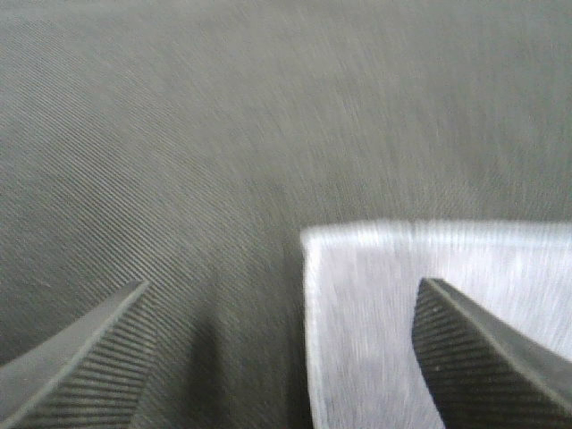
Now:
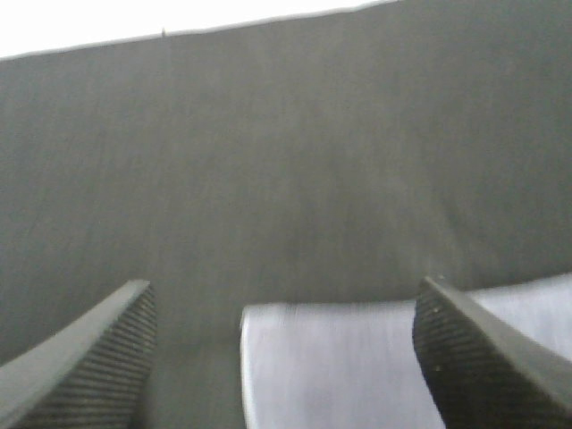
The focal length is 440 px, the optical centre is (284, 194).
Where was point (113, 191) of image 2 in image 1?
[88, 57]
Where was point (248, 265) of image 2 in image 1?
[306, 167]
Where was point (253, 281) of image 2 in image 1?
[315, 191]
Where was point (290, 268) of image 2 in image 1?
[380, 174]
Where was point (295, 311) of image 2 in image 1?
[397, 242]
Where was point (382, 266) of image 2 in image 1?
[550, 180]
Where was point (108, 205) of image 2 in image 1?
[78, 73]
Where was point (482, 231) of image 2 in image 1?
out of view
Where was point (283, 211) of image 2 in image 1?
[362, 94]
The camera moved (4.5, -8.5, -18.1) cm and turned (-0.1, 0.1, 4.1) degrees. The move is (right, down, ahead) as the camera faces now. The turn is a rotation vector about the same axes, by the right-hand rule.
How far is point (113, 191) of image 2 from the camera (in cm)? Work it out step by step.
Same point in image 1: (88, 57)
Lens distortion: small
With the camera's turn undone = (88, 57) rotated by (0.1, -0.1, -4.1) degrees = (78, 70)
Parallax in y = 70 − 191 = -121 px
Pixels from centre = 70 − 194 = -124 px
Depth = (focal length × move down − pixels from centre × move ahead) / parallax = (440 × (-8.5) − (-124) × (-18.1)) / (-121) = (-3740 − 2244.4) / (-121) = -5984.4 / (-121) = 49.5 cm
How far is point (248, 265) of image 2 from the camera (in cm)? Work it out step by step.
Same point in image 1: (306, 167)
Lens distortion: small
With the camera's turn undone = (306, 167) rotated by (0.1, -0.1, -4.1) degrees = (303, 165)
Parallax in y = 165 − 265 = -100 px
Pixels from centre = 165 − 194 = -29 px
Depth = (focal length × move down − pixels from centre × move ahead) / parallax = (440 × (-8.5) − (-29) × (-18.1)) / (-100) = (-3740 − 524.9) / (-100) = -4264.9 / (-100) = 42.6 cm
